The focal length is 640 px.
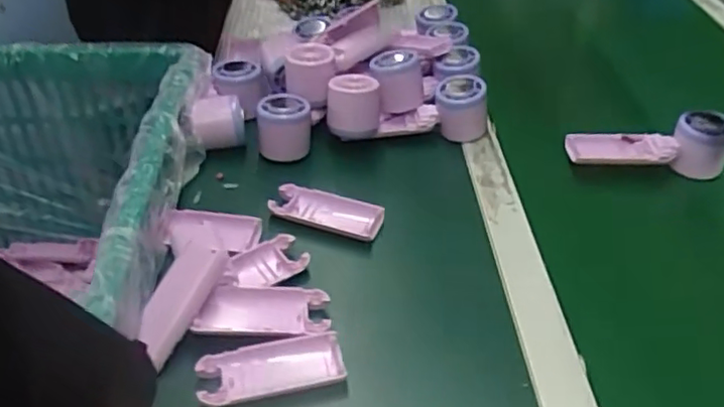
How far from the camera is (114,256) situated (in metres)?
0.467

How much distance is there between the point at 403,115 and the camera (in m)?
0.724

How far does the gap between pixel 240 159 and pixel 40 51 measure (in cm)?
27.8

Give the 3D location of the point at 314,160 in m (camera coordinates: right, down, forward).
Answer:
(-0.050, -0.045, 0.675)

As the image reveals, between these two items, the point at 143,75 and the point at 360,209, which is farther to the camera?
the point at 143,75

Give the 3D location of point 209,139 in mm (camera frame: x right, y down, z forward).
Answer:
(-164, -69, 688)

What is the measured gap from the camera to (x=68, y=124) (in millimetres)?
807

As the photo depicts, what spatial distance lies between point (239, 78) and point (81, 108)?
0.706 feet

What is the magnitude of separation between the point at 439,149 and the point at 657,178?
23.2 cm

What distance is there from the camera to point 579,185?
0.675 meters

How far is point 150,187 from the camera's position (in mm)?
544

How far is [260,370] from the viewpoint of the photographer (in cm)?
49.2

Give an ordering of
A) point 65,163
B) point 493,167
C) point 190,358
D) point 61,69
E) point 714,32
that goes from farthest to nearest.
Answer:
point 714,32 > point 65,163 > point 61,69 > point 493,167 > point 190,358

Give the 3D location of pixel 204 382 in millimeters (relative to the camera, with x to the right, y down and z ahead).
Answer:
(-115, 130, 467)

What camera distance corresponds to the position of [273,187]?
65.2cm

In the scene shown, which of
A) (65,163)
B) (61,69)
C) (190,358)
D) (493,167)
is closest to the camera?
(190,358)

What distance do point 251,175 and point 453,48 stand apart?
11.40 inches

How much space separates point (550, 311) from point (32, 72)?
64.2 centimetres

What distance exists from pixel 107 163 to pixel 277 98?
0.300 m

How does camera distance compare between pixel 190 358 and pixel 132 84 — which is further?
pixel 132 84

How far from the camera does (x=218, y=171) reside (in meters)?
0.670

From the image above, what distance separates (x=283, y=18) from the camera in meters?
0.983
